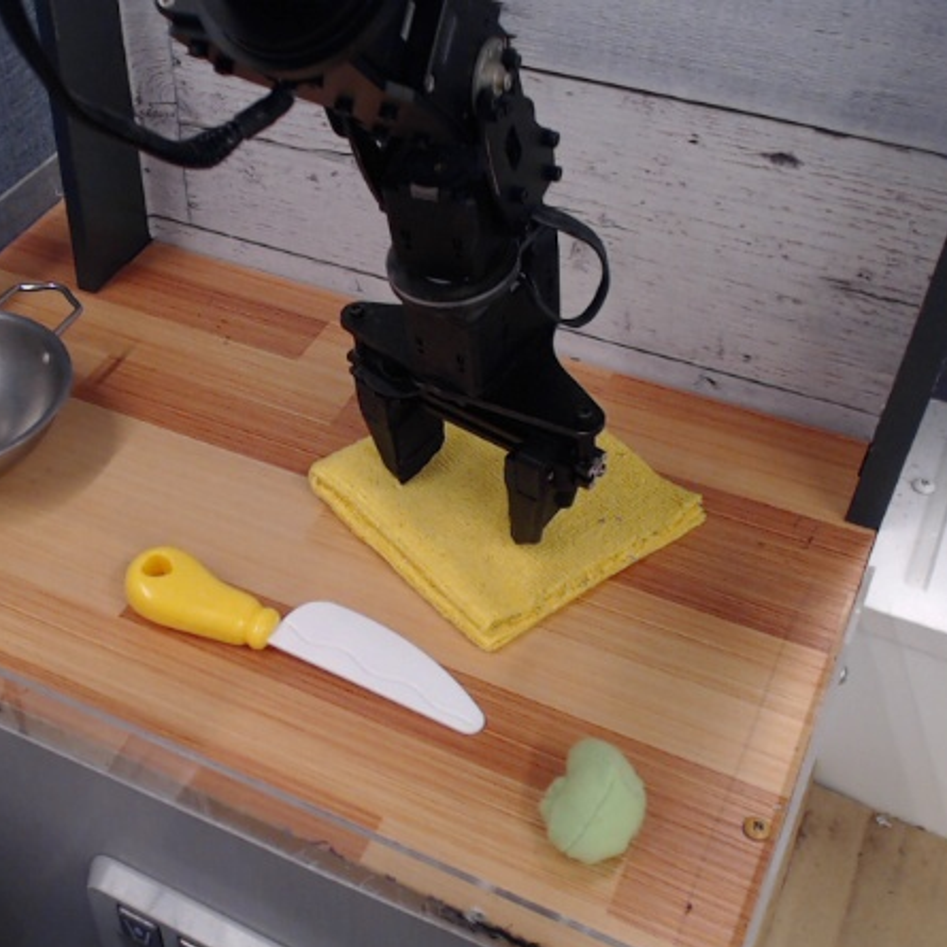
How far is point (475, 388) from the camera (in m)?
0.406
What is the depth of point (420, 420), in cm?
46.6
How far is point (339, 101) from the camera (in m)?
0.344
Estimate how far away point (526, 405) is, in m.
0.402
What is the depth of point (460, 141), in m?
0.362
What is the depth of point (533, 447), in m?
0.410
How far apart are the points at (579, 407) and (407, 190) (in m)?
0.089
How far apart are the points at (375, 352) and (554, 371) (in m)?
0.067
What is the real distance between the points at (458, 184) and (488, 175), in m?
0.010
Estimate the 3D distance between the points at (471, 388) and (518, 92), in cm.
9.8
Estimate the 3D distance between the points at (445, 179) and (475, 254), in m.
0.024
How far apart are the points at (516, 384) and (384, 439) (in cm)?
6.9
